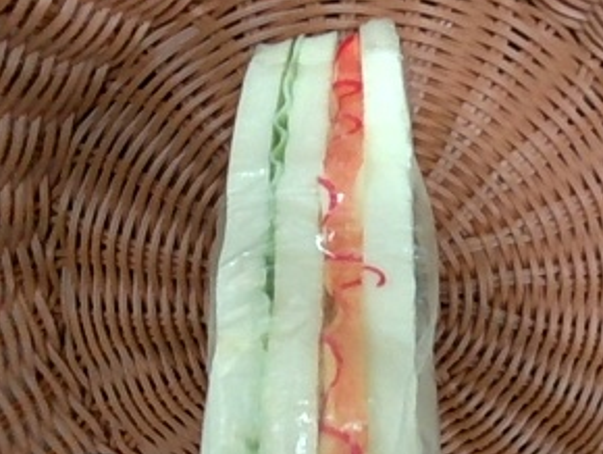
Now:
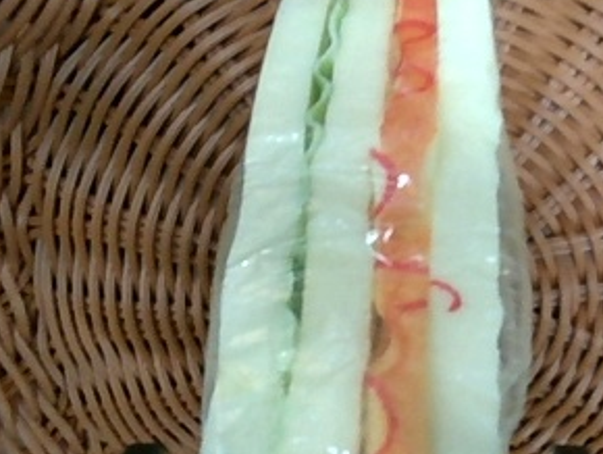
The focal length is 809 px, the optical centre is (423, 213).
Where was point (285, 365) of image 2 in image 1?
[264, 328]
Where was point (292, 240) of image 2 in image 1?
[264, 244]
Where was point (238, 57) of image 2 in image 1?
[215, 114]
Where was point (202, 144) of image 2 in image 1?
[191, 183]
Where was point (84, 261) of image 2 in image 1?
[101, 282]
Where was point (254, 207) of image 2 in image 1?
[236, 224]
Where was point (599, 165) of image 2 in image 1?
[500, 179]
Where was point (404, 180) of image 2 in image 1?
[341, 197]
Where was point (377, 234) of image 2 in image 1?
[324, 236]
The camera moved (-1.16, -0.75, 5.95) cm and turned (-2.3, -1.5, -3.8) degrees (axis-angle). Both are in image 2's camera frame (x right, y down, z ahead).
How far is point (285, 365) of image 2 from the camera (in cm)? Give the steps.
In image 1: (264, 328)
Lens distortion: small
With the camera's turn undone = (264, 328) rotated by (2.3, 1.5, 3.8) degrees = (280, 285)
Shift in y = 285 - 365 = -80 px
Pixels from centre = 285 - 213 = 72 px
Depth = (focal length * move down - pixels from centre * move ahead) / shift = (809 * (-0.75) - 72 * 5.95) / (-80) = (-606.75 - 428.4) / (-80) = -1035.15 / (-80) = 12.9 cm
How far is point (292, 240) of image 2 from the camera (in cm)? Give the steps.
In image 1: (264, 244)
Lens distortion: small
With the camera's turn undone = (264, 244) rotated by (2.3, 1.5, 3.8) degrees = (285, 202)
Shift in y = 202 - 240 = -38 px
Pixels from centre = 202 - 213 = -11 px
Depth = (focal length * move down - pixels from centre * move ahead) / shift = (809 * (-0.75) - (-11) * 5.95) / (-38) = (-606.75 - (-65.45)) / (-38) = -541.3 / (-38) = 14.2 cm
